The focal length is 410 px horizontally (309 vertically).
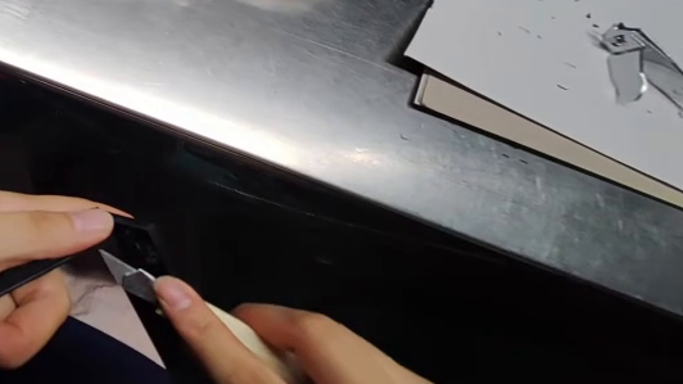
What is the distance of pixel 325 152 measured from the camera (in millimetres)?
226

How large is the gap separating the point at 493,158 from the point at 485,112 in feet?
0.091

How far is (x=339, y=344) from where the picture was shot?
0.166 meters

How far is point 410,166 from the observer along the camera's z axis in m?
0.249

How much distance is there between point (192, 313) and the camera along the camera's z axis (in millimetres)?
152

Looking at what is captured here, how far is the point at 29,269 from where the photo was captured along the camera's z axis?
12.6cm

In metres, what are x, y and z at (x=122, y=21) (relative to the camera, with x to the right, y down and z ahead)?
(-0.075, -0.100, 0.175)

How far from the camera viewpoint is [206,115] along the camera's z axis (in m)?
0.194

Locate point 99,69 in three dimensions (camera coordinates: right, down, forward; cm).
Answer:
(-8.1, -6.3, 16.5)

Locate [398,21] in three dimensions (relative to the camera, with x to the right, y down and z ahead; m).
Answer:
(0.038, -0.114, 0.264)

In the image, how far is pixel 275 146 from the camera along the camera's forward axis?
21.1cm

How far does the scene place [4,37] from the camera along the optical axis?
0.137m

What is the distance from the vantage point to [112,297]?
0.430 metres

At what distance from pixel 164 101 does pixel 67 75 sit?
4.7cm

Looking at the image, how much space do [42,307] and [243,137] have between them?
123mm
